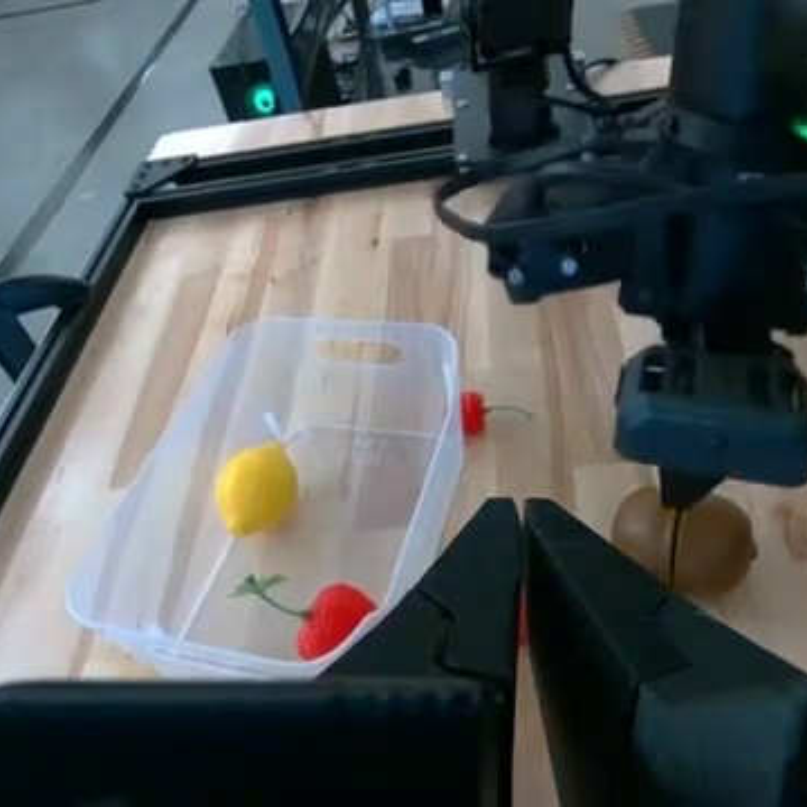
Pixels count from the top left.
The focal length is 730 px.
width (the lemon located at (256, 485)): 4.8 centimeters
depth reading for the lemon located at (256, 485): 41.6 centimeters
